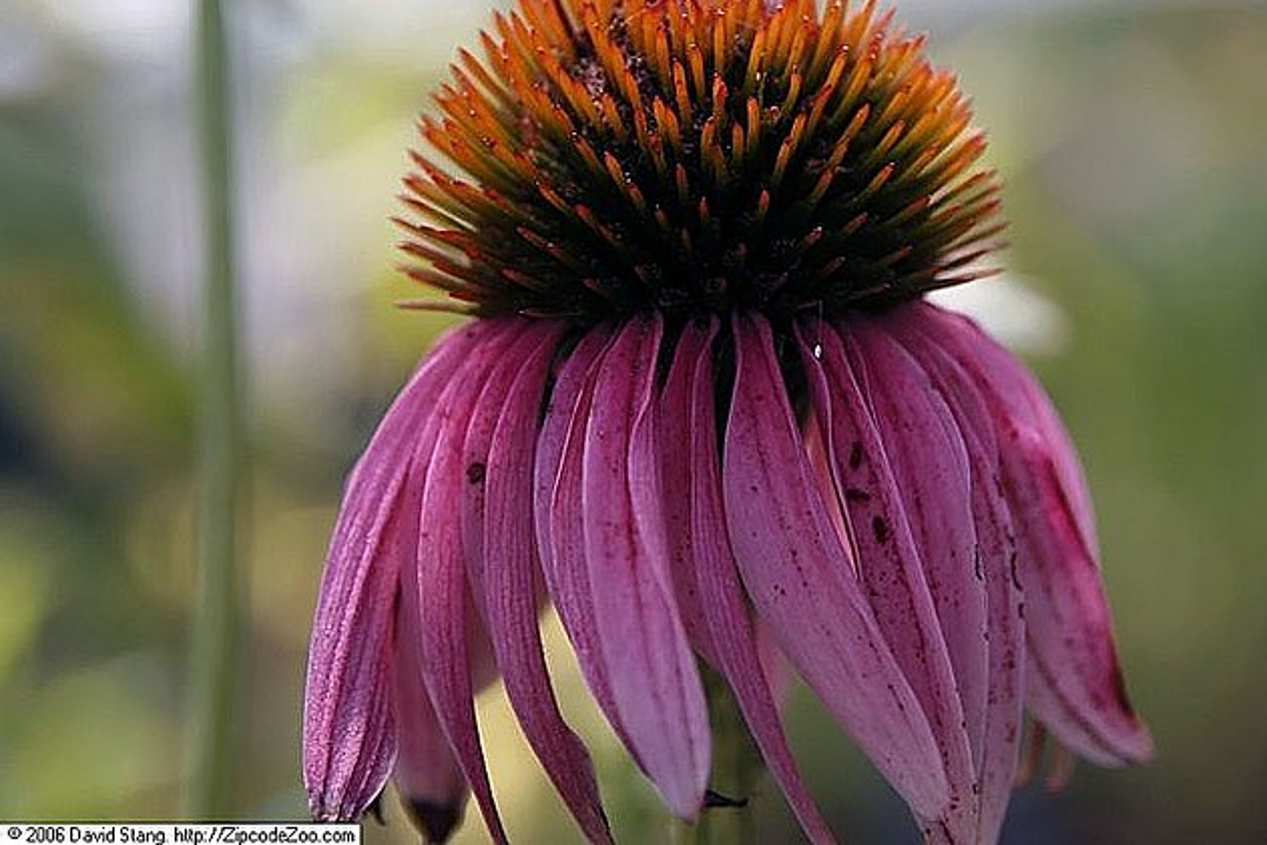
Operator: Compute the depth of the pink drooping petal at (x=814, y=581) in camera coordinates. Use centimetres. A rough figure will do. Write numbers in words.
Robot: Fifteen centimetres
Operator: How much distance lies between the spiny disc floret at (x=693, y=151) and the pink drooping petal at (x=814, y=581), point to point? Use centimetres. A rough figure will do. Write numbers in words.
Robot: Three centimetres
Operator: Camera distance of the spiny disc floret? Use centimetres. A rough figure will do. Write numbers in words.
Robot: Seventeen centimetres
